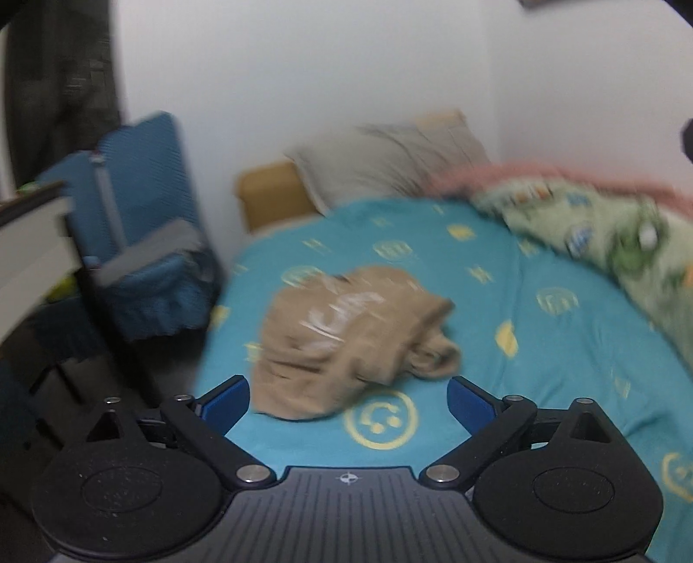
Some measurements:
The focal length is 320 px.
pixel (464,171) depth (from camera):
891 millimetres
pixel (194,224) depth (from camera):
1118 millimetres
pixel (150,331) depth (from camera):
860 millimetres
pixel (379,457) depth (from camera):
284 millimetres
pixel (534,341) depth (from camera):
390 millimetres
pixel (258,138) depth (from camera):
1038 millimetres
